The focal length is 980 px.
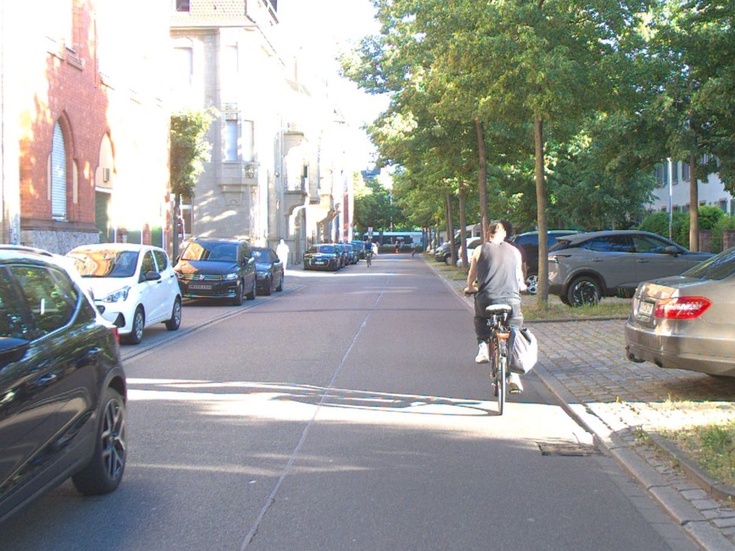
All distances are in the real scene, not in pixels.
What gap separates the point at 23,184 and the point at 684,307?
1545cm

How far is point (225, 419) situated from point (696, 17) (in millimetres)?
12881

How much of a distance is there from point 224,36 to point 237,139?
494 cm

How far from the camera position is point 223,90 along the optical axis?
1955 inches

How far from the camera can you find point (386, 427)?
8244 mm

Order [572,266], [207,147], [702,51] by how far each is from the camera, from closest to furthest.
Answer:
[702,51] < [572,266] < [207,147]

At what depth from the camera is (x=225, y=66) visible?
49714 mm

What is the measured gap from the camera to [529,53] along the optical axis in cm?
1631

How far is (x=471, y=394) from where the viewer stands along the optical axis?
9888 millimetres

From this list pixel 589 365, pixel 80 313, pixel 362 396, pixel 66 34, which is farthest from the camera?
pixel 66 34

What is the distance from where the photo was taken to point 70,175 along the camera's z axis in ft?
76.2

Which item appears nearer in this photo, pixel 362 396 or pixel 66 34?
pixel 362 396

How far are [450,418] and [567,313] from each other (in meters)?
10.2

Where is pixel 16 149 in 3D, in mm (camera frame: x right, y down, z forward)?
(-6915, -2374, 19813)

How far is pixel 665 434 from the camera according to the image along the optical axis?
7407 millimetres

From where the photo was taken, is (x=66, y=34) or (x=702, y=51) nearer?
(x=702, y=51)

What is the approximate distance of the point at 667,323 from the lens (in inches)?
358

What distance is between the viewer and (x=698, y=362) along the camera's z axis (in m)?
9.01

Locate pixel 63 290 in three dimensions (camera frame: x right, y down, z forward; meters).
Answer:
(-1.91, 0.08, 6.33)

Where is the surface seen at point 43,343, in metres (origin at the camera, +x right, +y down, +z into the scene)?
(-1.56, 0.31, 4.87)

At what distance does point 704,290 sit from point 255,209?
144 ft

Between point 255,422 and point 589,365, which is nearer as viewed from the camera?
point 255,422

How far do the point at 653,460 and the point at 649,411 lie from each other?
1671 millimetres
